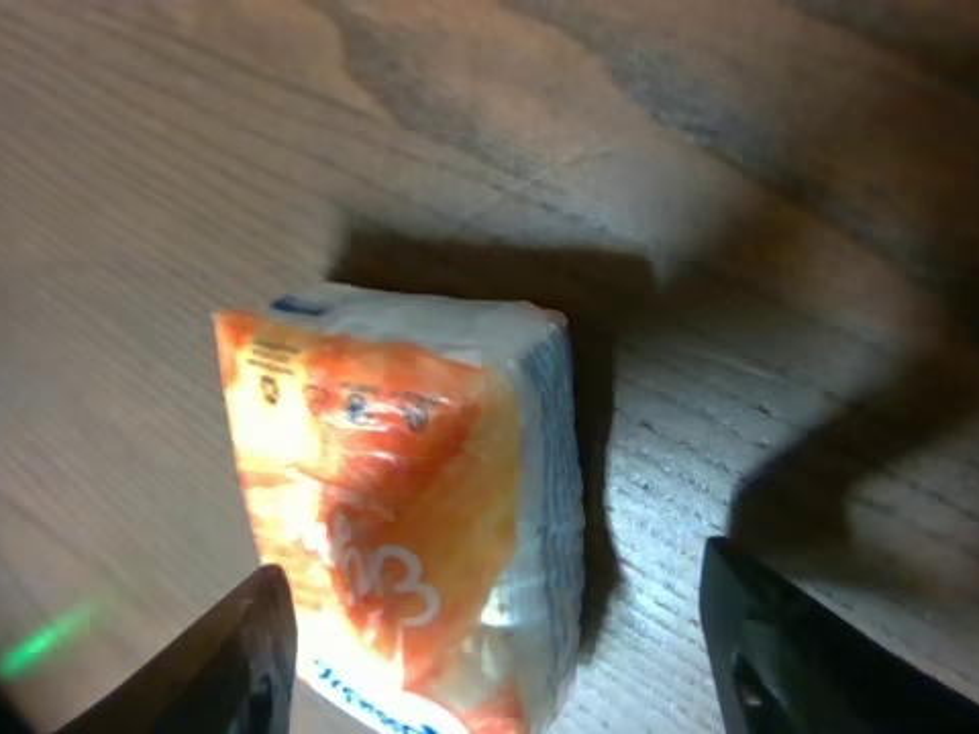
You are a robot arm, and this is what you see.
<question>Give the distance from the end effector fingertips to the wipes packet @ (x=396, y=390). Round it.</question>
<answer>The wipes packet @ (x=396, y=390) is 4 centimeters away.</answer>
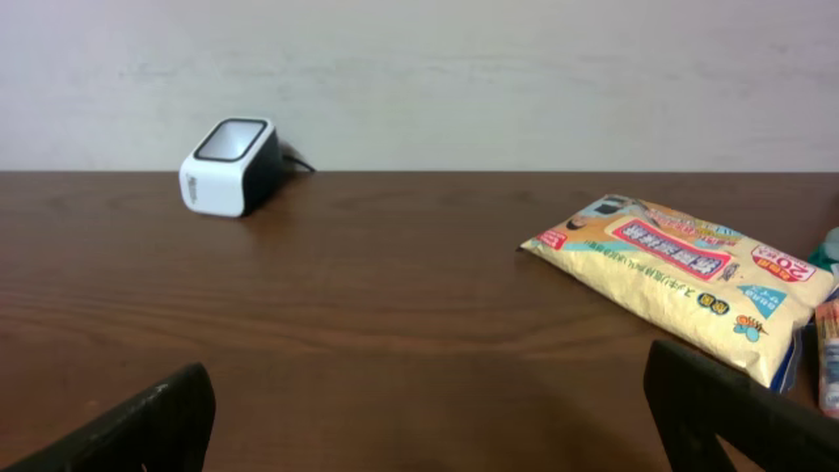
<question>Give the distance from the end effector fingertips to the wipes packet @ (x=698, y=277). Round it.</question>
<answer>The wipes packet @ (x=698, y=277) is 32 centimeters away.</answer>
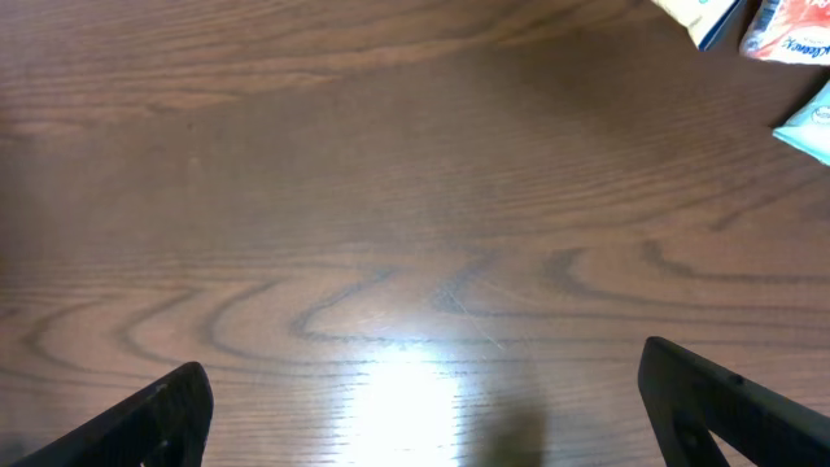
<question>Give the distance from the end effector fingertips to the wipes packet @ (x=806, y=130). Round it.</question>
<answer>The wipes packet @ (x=806, y=130) is 37 centimeters away.</answer>
